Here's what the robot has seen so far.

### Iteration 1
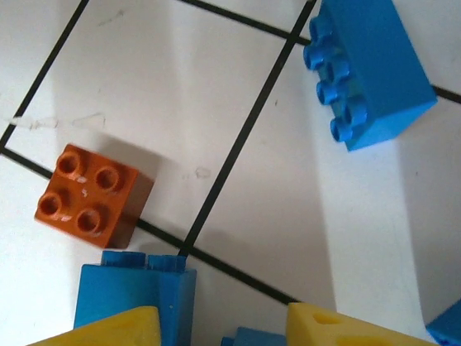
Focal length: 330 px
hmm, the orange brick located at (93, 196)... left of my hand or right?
left

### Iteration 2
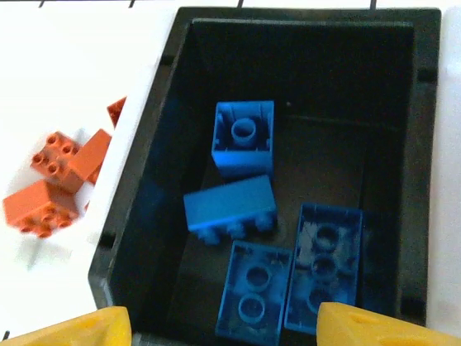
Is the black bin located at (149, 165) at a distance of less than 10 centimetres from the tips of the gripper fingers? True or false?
true

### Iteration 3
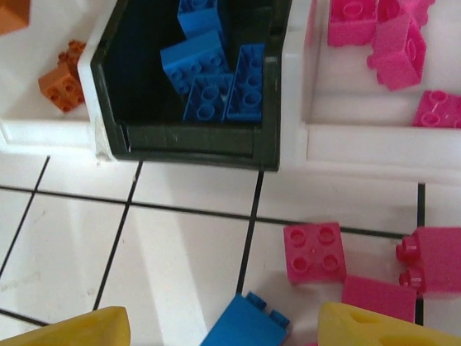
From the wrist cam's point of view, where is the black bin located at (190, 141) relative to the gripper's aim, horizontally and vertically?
left by 1.8 centimetres, up by 1.3 centimetres
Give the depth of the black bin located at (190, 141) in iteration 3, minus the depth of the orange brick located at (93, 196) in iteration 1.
9.3 centimetres
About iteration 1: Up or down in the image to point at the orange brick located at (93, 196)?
up
